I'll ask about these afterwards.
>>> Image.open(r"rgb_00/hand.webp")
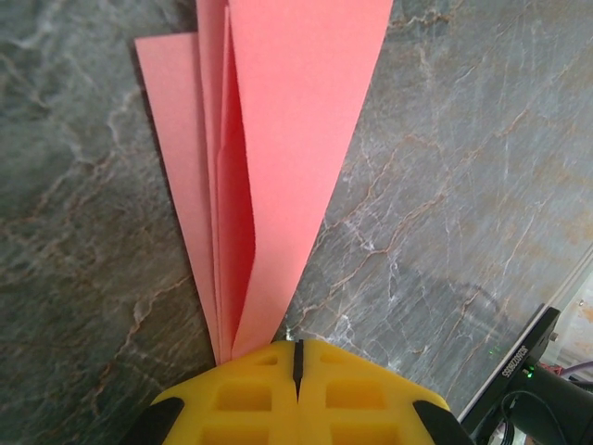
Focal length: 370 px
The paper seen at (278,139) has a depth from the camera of 7 cm.
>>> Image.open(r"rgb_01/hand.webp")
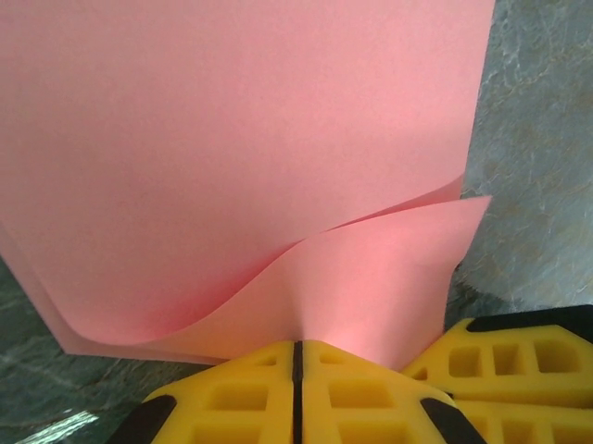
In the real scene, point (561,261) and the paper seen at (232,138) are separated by 18 cm, point to point.
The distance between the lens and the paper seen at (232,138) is 6 cm.
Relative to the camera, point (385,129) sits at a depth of 8 cm.
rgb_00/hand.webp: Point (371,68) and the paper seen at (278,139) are 3 cm apart.
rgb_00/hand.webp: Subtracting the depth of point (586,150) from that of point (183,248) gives -18 cm.
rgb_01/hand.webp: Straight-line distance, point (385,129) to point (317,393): 6 cm.
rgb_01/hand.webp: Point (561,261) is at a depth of 18 cm.
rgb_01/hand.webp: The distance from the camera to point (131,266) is 6 cm.
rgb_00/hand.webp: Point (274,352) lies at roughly 8 cm from the camera.
